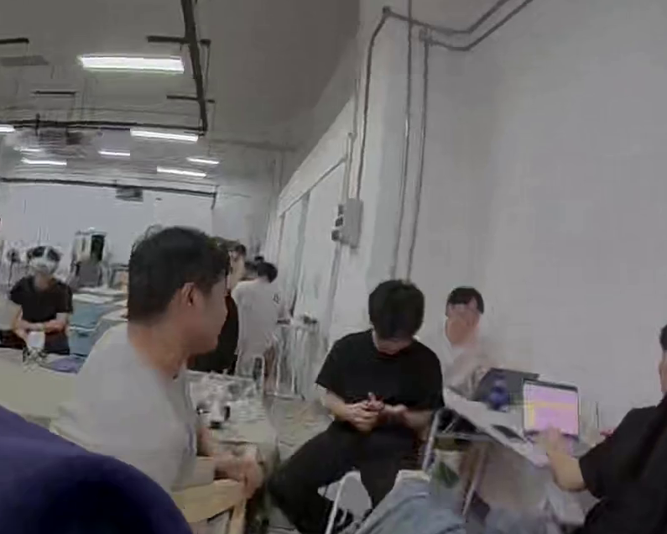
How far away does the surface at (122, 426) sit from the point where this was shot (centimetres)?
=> 79.9 centimetres
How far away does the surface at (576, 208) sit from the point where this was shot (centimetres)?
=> 227.6 centimetres
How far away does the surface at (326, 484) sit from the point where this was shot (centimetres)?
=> 186.0 centimetres
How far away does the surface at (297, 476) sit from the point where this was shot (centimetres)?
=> 187.4 centimetres
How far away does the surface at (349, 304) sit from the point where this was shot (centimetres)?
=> 384.8 centimetres
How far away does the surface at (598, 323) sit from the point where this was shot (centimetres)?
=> 200.0 centimetres
